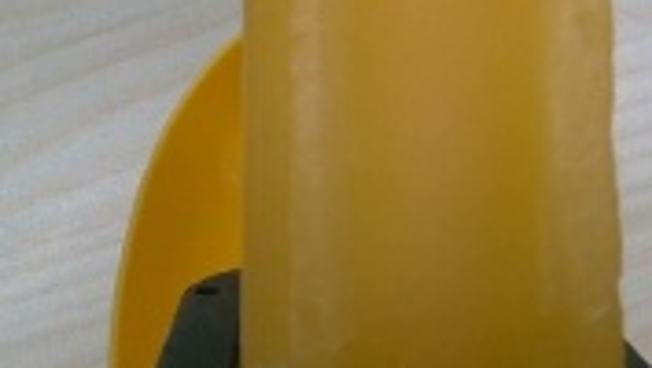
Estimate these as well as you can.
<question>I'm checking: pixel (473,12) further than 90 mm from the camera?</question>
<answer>No.</answer>
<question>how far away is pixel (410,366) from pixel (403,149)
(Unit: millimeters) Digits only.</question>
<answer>18</answer>
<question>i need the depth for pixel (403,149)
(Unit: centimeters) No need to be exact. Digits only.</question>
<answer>7</answer>
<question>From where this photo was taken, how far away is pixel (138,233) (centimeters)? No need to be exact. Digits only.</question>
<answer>15</answer>
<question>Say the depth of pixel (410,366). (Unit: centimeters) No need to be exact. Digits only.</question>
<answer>6</answer>
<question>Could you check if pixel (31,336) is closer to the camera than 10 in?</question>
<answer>Yes.</answer>
